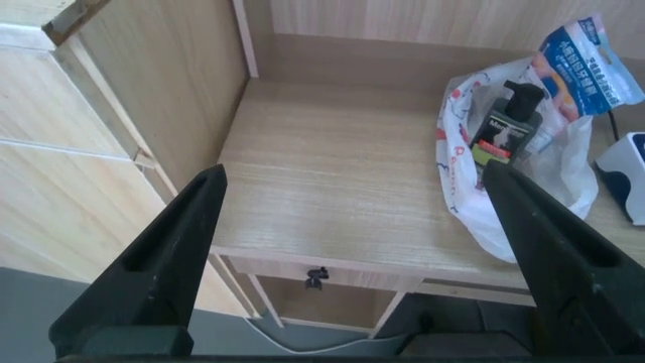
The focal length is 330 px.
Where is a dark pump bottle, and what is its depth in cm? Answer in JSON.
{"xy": [511, 122], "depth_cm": 40.9}
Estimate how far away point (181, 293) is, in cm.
9.2
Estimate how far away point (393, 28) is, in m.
0.63
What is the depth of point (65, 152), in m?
0.36
